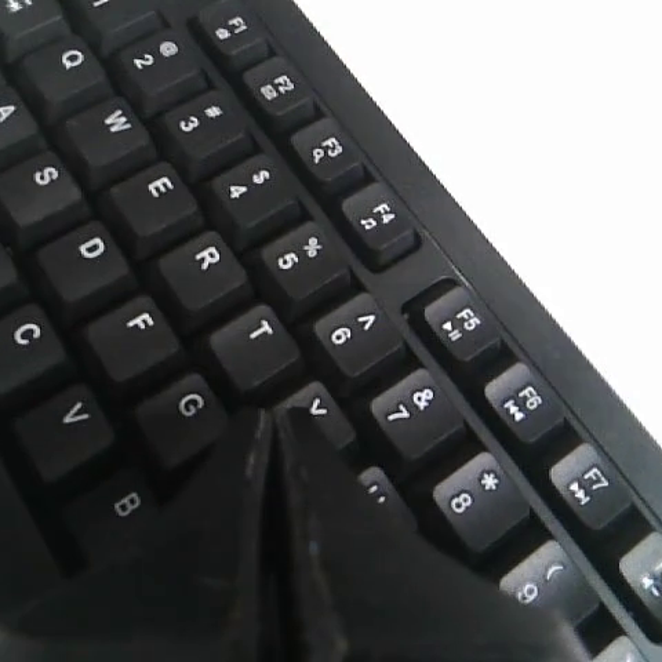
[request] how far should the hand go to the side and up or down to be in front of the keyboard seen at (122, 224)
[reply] Left: 3.0 centimetres; up: 4.0 centimetres.
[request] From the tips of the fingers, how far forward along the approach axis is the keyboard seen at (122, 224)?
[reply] Approximately 3.6 centimetres.
